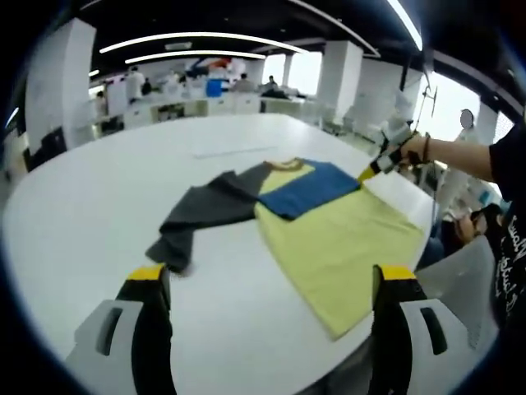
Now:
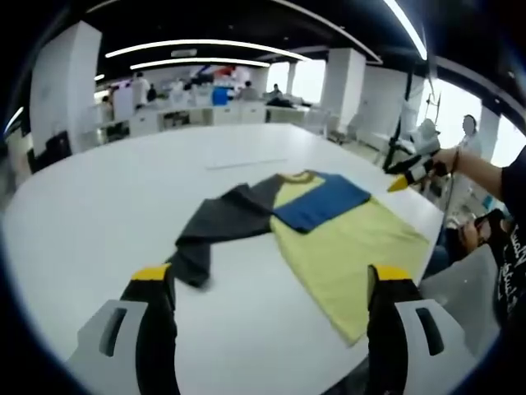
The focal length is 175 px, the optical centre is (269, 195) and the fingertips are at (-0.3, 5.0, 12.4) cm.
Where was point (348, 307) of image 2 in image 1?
[332, 298]
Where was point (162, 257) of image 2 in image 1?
[146, 243]
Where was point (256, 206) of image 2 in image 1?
[242, 192]
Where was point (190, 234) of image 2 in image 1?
[174, 221]
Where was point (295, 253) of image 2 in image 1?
[279, 241]
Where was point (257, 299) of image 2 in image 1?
[238, 286]
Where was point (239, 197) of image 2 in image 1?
[225, 184]
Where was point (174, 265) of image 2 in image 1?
[157, 251]
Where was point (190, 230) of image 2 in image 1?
[174, 216]
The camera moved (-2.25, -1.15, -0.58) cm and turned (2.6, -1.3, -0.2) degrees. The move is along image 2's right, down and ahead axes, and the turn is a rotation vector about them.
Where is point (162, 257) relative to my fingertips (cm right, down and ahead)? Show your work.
In image 1: (146, 243)
Lens distortion: too large to triangulate
Estimated depth ≈ 24.5 cm
Right of the camera ≈ -18.3 cm
Down from the camera ≈ 10.4 cm
Offset = (right, down, depth) - fingertips = (-18.3, 10.4, 24.5) - (-0.3, 5.0, 12.4) = (-18.0, 5.4, 12.1) cm
Between the fingers? no
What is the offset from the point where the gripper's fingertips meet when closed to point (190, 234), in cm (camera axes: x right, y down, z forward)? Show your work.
In image 1: (174, 221)
Lens distortion: too large to triangulate
Estimated depth ≈ 28.2 cm
Right of the camera ≈ -14.0 cm
Down from the camera ≈ 6.9 cm
Offset = (right, down, depth) - fingertips = (-14.0, 6.9, 28.2) - (-0.3, 5.0, 12.4) = (-13.7, 1.9, 15.8) cm
Between the fingers? no
